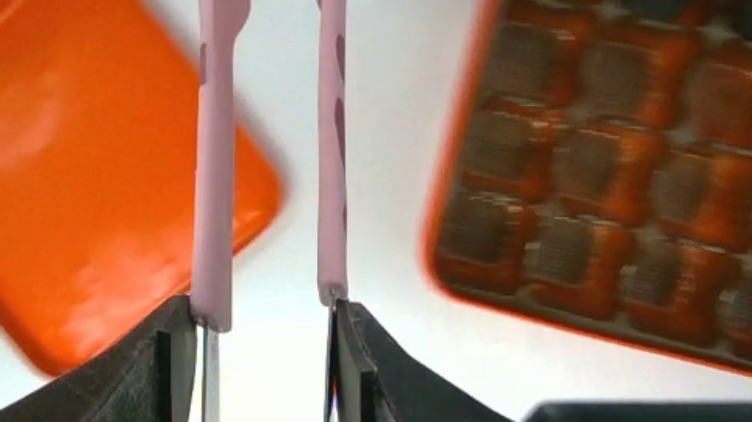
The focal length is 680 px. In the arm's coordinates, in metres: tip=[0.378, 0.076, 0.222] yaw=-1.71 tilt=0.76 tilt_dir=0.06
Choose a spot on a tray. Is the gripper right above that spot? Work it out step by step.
Tray: pixel (38, 138)
Where the gripper would land: (358, 212)
Offset right in the picture ≈ -0.179 m
Offset up in the picture ≈ 0.040 m
Picture right, in the arm's axes = (cos(yaw), sin(yaw)) = (cos(-1.71), sin(-1.71)) = (-0.139, -0.990)
Picture up, in the arm's axes = (-sin(yaw), cos(yaw)) = (0.990, -0.139)
Move = offset right · picture right + offset up · picture up = -0.179 · (-0.139, -0.990) + 0.040 · (0.990, -0.139) = (0.064, 0.172) m
Target = tip + move = (0.378, 0.076) + (0.064, 0.172) = (0.442, 0.248) m
Distance to move = √(0.064² + 0.172²) = 0.184 m
Lined up (within 0.02 m)? 0.184 ≥ 0.02, so no
